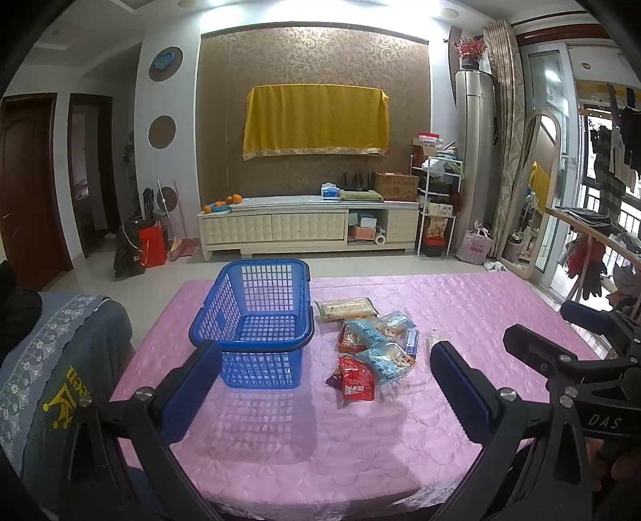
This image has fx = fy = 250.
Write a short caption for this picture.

Two black grippers reach toward a basket and some snack-like packets in a home living room.

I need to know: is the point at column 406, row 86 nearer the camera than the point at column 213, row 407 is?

no

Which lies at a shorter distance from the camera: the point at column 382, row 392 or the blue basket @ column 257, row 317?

the point at column 382, row 392

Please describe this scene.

A wide-angle view shows a bright living room with a pink quilted surface in front, holding a plastic basket and a pile of packaged goods. Behind it, a low cabinet stands against a patterned brown wall with a yellow cloth hung on it. There are dark doorways on the left, and clothes hang near a glass door on the right.

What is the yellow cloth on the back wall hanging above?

A long, low cream-coloured cabinet.

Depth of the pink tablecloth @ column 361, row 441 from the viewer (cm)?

about 27.5 centimetres

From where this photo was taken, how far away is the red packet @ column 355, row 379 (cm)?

about 36.0 centimetres

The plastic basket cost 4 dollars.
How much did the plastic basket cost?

The plastic basket cost 4 dollars.

